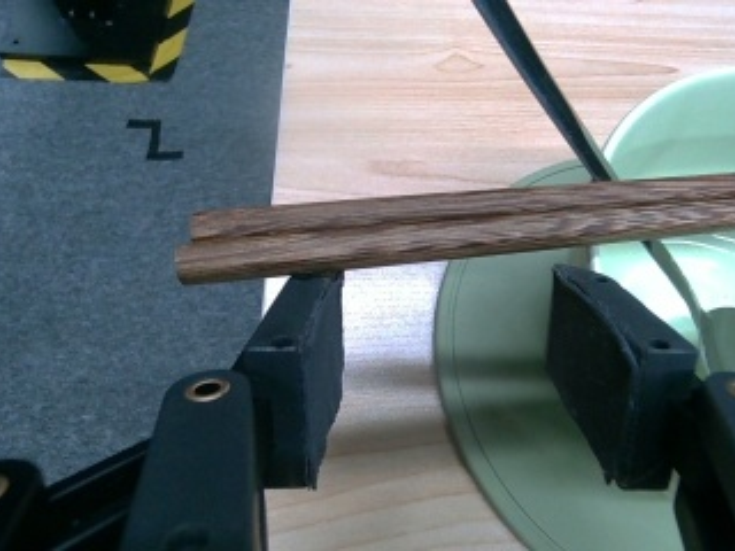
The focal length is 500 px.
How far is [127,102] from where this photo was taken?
1245 mm

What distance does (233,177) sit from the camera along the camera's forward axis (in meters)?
1.169

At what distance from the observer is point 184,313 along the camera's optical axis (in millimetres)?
1019

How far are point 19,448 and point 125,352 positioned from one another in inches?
9.06

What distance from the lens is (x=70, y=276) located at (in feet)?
3.415

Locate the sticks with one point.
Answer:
(531, 221)

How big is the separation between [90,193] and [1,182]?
0.189m

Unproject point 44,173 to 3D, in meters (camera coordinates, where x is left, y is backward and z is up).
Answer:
(0.711, -1.139, 0.226)

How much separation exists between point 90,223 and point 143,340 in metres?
0.300

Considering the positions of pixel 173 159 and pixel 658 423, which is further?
pixel 173 159

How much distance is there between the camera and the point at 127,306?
40.18 inches

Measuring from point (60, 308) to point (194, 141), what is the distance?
1.543 feet

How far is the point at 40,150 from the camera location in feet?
3.818

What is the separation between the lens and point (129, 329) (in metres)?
1.002

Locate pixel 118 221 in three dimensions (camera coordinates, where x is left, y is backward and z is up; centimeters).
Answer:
(53.2, -109.8, 11.6)

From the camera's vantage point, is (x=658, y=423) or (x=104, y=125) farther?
(x=104, y=125)

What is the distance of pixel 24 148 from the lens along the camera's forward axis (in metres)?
1.164
